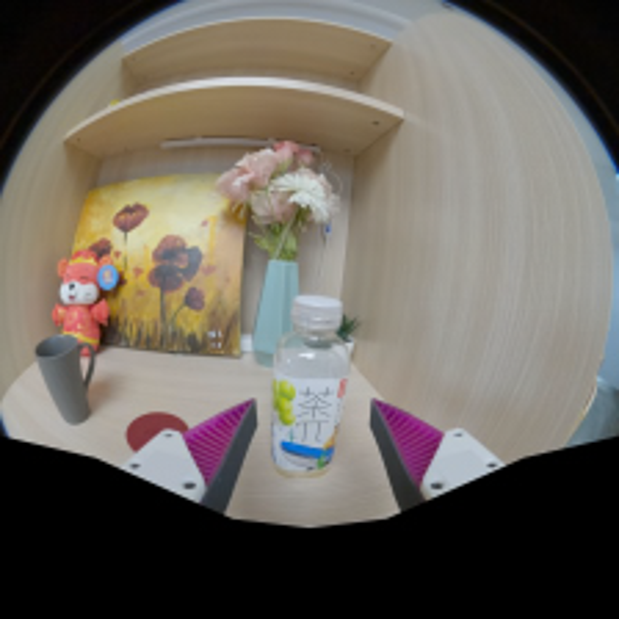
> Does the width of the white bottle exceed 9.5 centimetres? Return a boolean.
False
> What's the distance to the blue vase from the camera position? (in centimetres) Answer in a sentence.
That's 41.7 centimetres.
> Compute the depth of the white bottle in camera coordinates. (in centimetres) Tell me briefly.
Estimated at 17.6 centimetres.
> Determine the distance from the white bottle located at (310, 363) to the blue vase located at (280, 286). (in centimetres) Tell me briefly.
~25.9 centimetres
